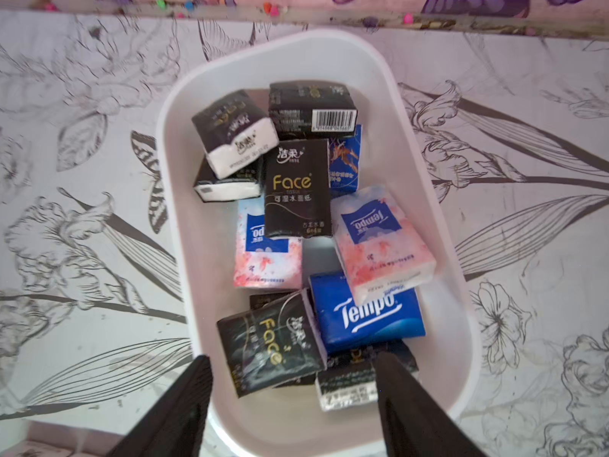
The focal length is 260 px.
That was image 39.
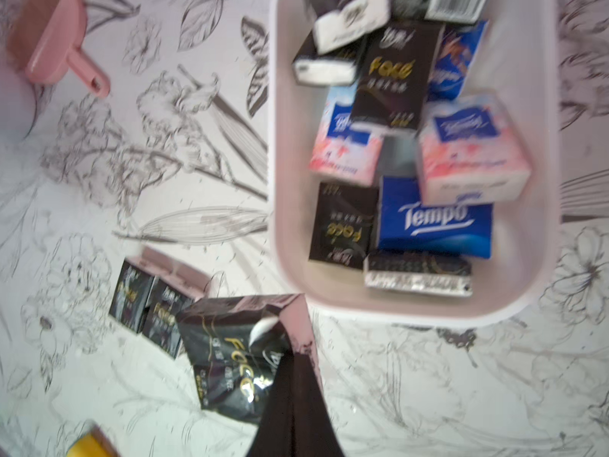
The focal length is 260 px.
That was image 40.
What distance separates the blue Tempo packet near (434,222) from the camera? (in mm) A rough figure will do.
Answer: 185
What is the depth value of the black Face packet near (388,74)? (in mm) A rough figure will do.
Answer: 171
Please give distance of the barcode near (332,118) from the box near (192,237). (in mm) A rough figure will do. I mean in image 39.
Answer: 125
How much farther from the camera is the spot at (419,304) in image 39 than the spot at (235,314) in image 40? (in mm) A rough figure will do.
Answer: 100
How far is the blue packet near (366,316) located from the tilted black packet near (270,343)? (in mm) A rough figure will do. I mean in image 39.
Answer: 69
